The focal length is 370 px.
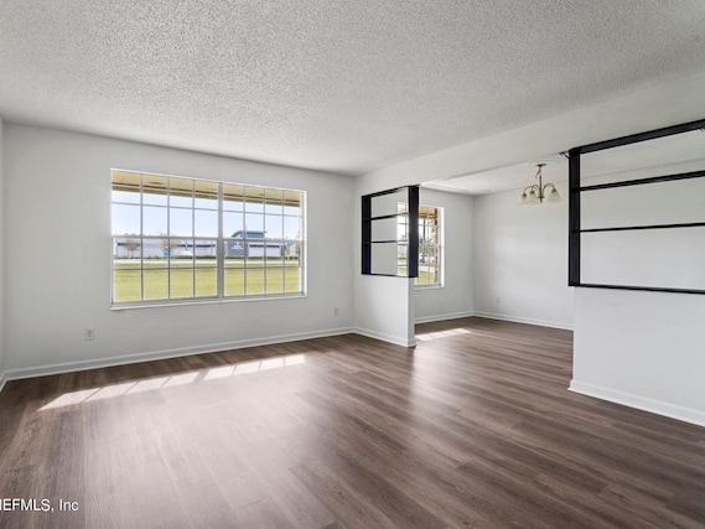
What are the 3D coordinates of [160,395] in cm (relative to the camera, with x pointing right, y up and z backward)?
(-175, -120, -331)

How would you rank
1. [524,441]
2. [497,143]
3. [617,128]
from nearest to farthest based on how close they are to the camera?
[524,441] → [617,128] → [497,143]

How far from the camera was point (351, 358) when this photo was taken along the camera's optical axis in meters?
4.65

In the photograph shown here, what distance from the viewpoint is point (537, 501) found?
194 cm

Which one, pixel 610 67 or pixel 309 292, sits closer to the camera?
pixel 610 67

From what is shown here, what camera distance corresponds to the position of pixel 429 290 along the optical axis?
7469mm

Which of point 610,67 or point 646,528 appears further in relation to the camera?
point 610,67

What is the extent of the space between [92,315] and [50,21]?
3.05 meters

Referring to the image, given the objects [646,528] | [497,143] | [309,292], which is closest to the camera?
[646,528]

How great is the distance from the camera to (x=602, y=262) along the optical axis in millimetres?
5894

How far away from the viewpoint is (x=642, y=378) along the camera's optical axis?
3.20m

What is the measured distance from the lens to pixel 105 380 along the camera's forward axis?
3.67 meters

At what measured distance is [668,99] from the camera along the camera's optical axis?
3.02m

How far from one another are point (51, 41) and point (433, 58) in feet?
8.23

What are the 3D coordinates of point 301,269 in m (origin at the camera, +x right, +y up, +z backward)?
(-0.81, -0.08, -5.80)

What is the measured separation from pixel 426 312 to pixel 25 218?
20.7ft

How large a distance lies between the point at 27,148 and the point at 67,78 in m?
1.56

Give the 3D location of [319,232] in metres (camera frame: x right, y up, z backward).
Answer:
(-0.54, 0.51, -5.89)

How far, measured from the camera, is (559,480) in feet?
6.99

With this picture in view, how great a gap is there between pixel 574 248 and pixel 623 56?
5.31ft

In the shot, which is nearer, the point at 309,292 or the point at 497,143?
the point at 497,143

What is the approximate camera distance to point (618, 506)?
6.29ft

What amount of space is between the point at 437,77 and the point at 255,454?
2.98 meters
